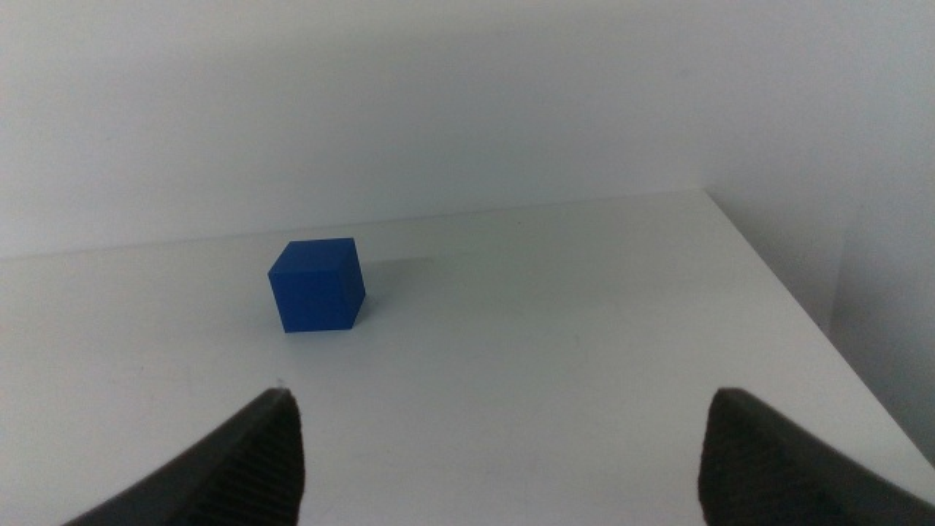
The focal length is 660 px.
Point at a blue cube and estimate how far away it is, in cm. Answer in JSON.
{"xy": [316, 279], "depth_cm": 46.4}
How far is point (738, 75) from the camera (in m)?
0.607
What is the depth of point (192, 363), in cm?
46.6
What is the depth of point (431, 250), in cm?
59.4
